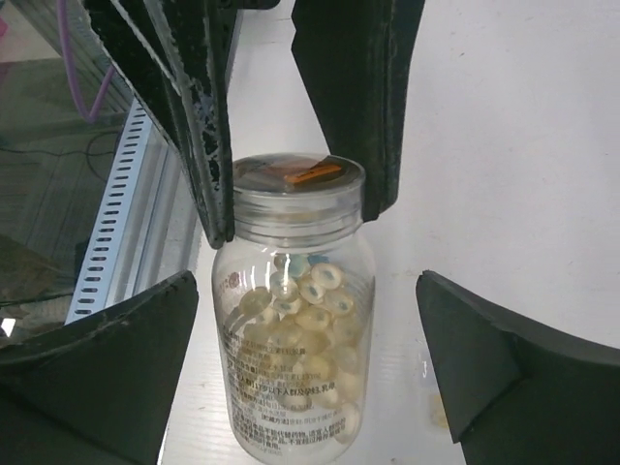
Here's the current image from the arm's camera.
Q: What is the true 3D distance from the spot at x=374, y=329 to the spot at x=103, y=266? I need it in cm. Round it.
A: 28 centimetres
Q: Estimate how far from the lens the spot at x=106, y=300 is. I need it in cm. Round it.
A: 37 centimetres
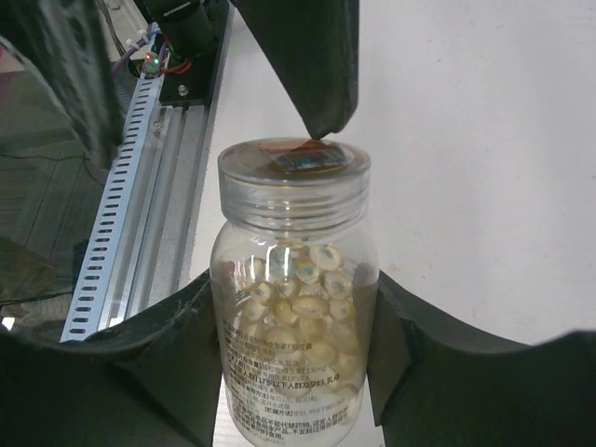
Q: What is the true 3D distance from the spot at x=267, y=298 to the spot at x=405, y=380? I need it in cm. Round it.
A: 4 centimetres
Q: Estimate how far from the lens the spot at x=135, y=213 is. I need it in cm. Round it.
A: 41 centimetres
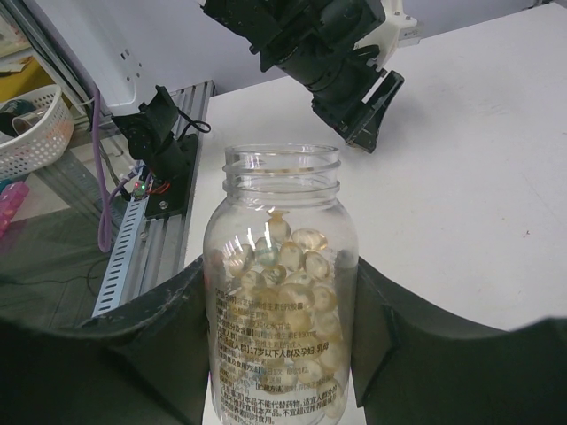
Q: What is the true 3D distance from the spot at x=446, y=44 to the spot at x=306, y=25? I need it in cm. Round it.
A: 45 centimetres
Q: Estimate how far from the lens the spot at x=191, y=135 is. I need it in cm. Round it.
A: 66 centimetres
